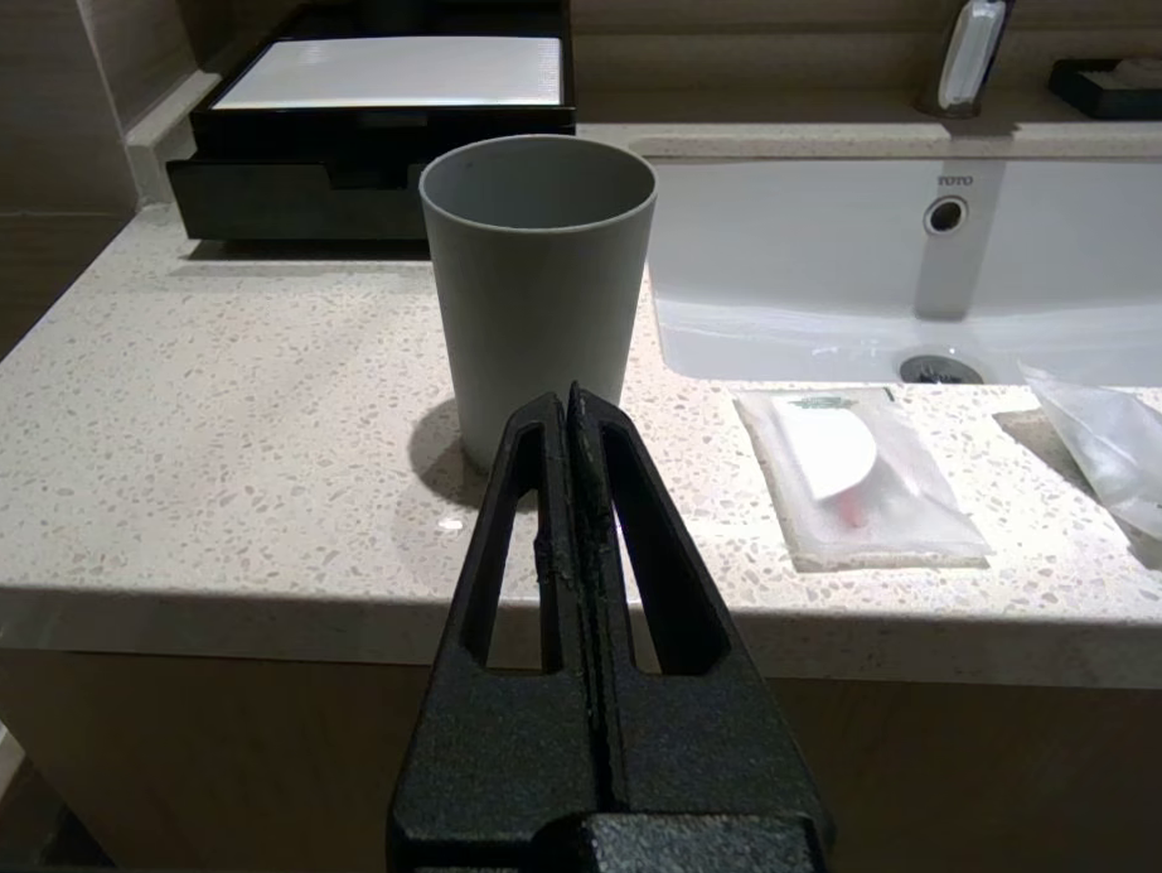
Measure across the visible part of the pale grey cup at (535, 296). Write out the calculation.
Real size ~ 6.6 cm
Edge pixels: (441, 312), (642, 279)
Size in pixels = sqrt((642 - 441)**2 + (312 - 279)**2) = 204 px
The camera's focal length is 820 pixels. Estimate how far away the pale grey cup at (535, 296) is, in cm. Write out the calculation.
Distance from the camera = focal length * real size / size in pixels = 820 * 6.6 / 204 = 26.5 cm
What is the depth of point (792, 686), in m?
0.303
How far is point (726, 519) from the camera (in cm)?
29.9
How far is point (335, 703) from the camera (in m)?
0.330
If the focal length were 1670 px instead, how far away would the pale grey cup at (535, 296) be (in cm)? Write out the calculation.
Distance from the camera = focal length * real size / size in pixels = 1670 * 6.6 / 204 = 54.0 cm
